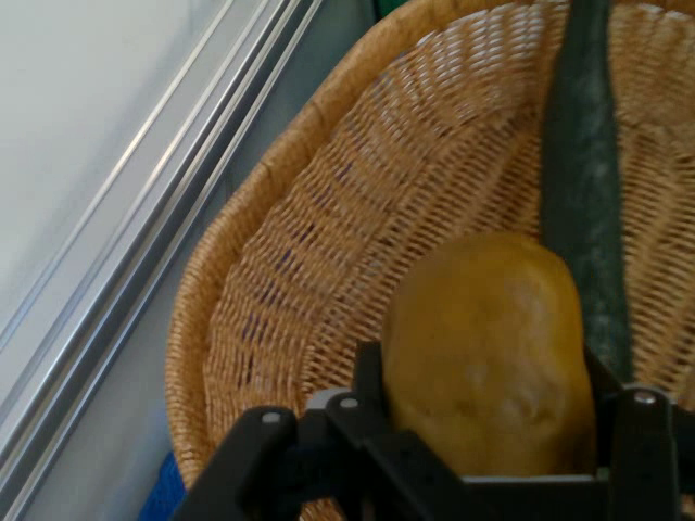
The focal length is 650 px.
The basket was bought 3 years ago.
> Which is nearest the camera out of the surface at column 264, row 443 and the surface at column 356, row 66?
Pretty sure it's the surface at column 264, row 443.
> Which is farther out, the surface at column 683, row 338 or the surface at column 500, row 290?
The surface at column 683, row 338 sits farther back.
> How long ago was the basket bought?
3 years ago
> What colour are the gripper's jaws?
Mostly black
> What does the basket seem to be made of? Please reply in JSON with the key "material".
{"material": "wicker"}
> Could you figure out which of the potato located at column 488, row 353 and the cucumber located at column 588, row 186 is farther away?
It's the cucumber.
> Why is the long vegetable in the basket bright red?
The long vegetable isn't red; it is dark green.
